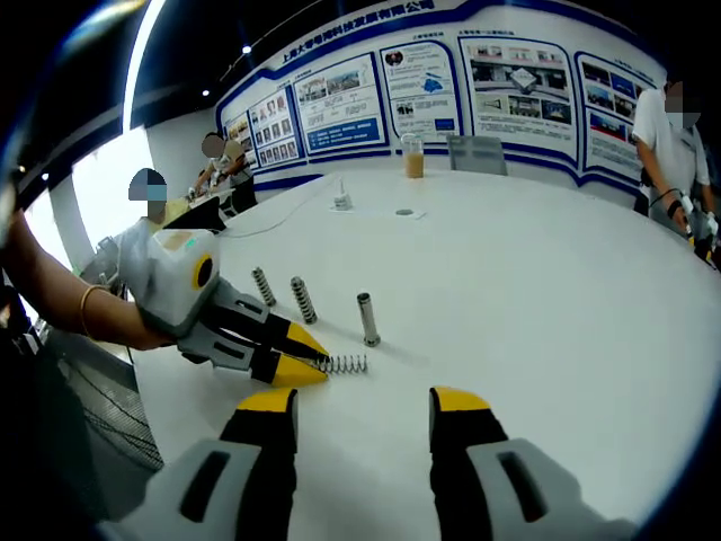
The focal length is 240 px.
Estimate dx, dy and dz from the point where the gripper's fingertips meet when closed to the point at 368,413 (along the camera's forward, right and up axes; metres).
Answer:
(0.042, 0.000, -0.045)

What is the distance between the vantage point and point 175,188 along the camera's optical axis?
3.07m

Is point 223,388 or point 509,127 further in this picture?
point 509,127

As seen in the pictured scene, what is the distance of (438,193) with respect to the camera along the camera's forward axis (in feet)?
2.04

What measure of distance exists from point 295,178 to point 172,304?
3.39 meters

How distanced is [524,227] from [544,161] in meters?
1.75

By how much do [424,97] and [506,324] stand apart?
86.43 inches

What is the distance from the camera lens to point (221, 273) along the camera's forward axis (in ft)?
1.37

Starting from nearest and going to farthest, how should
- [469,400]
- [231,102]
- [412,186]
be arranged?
[469,400] → [412,186] → [231,102]

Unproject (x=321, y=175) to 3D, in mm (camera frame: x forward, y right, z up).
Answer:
(2794, -545, 1320)

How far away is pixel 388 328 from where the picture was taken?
0.795 feet

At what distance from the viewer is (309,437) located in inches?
6.00

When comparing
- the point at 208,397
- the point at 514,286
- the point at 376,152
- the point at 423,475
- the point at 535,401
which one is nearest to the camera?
the point at 423,475

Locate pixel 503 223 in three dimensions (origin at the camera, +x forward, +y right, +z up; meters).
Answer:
(0.413, 0.281, 0.111)

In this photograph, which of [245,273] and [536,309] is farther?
[245,273]

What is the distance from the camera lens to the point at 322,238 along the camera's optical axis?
1.522 ft

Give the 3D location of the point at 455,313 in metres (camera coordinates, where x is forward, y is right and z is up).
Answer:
(0.242, 0.099, -0.038)

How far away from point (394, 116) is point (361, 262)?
2.16 m

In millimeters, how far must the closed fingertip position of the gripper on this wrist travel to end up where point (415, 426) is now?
66

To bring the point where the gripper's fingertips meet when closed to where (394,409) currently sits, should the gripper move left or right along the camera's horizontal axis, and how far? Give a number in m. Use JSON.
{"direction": "right", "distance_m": 0.020}

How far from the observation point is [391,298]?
28.2 cm

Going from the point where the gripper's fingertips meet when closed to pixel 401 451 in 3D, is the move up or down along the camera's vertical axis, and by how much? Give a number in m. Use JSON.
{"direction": "down", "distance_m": 0.062}

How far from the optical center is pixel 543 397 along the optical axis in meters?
0.14

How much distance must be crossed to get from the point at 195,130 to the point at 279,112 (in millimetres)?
2227

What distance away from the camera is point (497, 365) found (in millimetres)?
179

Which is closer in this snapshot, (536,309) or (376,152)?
(536,309)

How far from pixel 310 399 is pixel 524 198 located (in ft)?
2.29
